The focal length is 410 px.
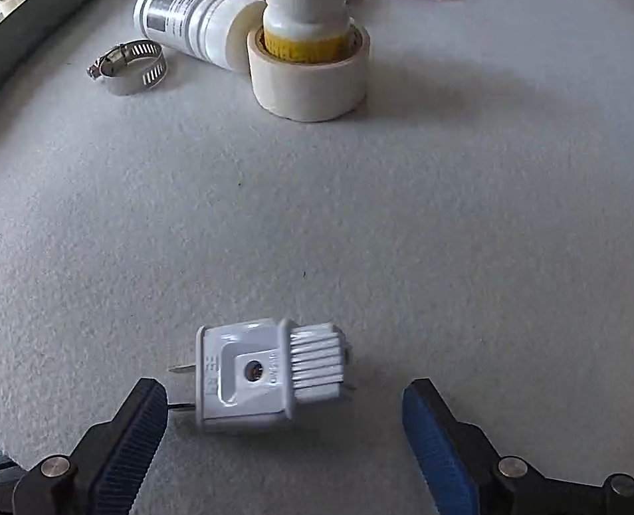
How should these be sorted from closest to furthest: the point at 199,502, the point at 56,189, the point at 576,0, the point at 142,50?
the point at 199,502
the point at 56,189
the point at 142,50
the point at 576,0

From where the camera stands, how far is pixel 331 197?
0.504 ft

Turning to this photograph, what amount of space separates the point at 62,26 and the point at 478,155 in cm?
28.4

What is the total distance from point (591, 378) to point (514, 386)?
37mm

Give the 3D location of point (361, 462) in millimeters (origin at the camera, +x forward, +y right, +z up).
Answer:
(112, 14, -61)

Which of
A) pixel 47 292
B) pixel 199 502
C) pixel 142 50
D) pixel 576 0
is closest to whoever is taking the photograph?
pixel 199 502

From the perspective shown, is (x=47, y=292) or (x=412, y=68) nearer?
(x=47, y=292)

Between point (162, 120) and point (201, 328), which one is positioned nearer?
point (201, 328)

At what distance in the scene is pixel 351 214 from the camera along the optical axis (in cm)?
15.0

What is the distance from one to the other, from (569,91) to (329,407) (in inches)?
8.73

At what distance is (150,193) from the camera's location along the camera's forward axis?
15.2cm

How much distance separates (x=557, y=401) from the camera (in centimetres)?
12.2

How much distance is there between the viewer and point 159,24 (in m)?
0.168

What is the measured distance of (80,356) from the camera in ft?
0.401

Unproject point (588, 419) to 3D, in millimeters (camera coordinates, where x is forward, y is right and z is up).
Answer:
(118, 102, -58)

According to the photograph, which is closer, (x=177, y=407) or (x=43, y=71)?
(x=177, y=407)

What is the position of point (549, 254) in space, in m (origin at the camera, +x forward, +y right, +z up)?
(0.147, 0.095, 0.002)

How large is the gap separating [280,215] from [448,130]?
88 millimetres

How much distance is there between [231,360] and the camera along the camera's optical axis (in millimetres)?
111

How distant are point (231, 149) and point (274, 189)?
0.028 m

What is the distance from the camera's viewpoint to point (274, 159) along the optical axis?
0.529ft

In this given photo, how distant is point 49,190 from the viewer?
153 mm
